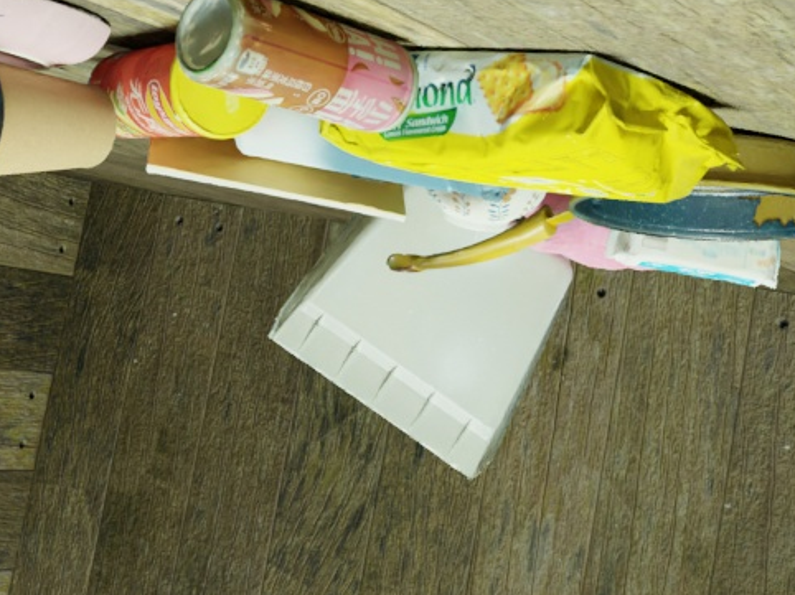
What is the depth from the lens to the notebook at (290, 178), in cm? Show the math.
Edges: (148, 150), (403, 199)
Real size across the view ≈ 21.1 cm
Size in pixels = √((403 − 148)² + (199 − 150)²) = 260 px
Focal length ≈ 1510 px
Distance = focal length × real size ÷ size in pixels = 1510 × 21.1 ÷ 260 = 122.5 cm
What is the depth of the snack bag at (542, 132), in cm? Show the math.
Edges: (325, 121), (740, 167)
Real size across the view ≈ 26.1 cm
Size in pixels = √((740 − 325)² + (167 − 121)²) = 418 px
Distance = focal length × real size ÷ size in pixels = 1510 × 26.1 ÷ 418 = 94.3 cm
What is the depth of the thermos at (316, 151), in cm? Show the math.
Edges: (237, 137), (504, 187)
Real size across the view ≈ 20.4 cm
Size in pixels = √((504 − 237)² + (187 − 137)²) = 272 px
Distance = focal length × real size ÷ size in pixels = 1510 × 20.4 ÷ 272 = 113.2 cm
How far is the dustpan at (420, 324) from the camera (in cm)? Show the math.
Edges: (318, 261), (525, 387)
Real size across the view ≈ 22.2 cm
Size in pixels = √((525 − 318)² + (387 − 261)²) = 242 px
Distance = focal length × real size ÷ size in pixels = 1510 × 22.2 ÷ 242 = 138.5 cm
